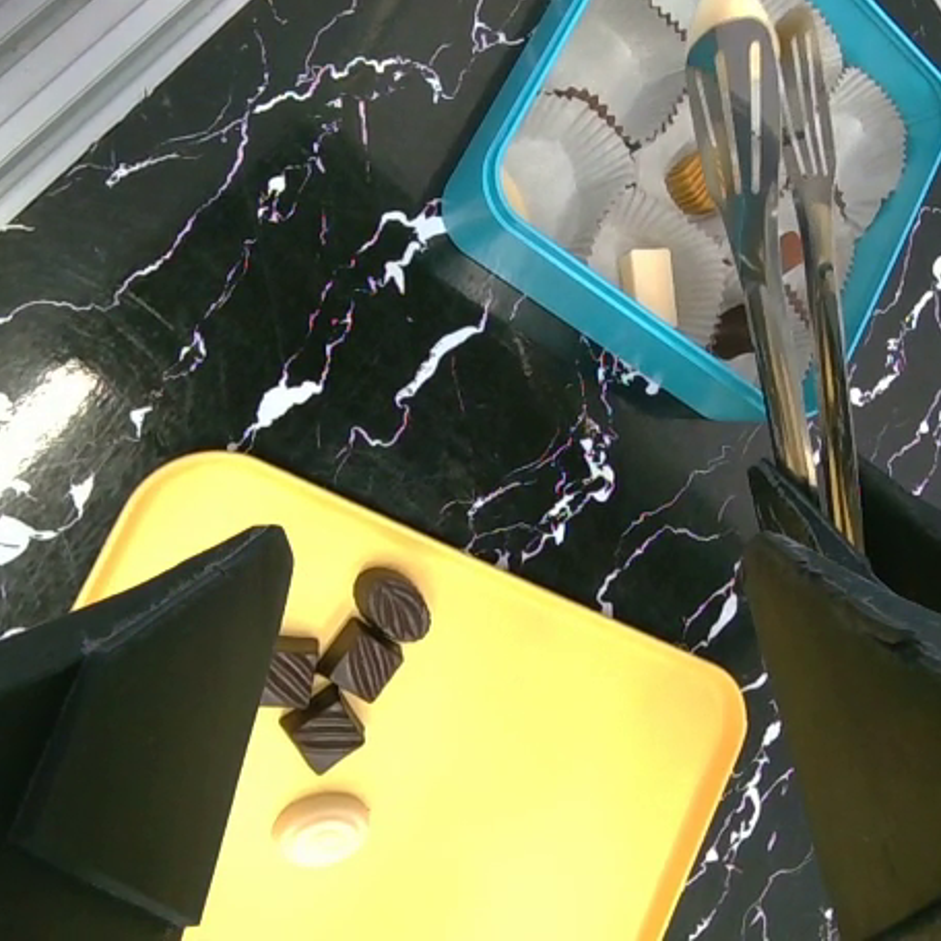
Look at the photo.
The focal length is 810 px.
Judging by the image, which way, down or up, should the tray @ (531,725) go to reach the white chocolate @ (644,269)?
up
Does 10 centimetres of forward motion undershoot the tray @ (531,725), in terms of where the gripper's fingertips end up?
no
In this photo, is the white chocolate @ (644,269) on the right or the left side of the gripper?
right
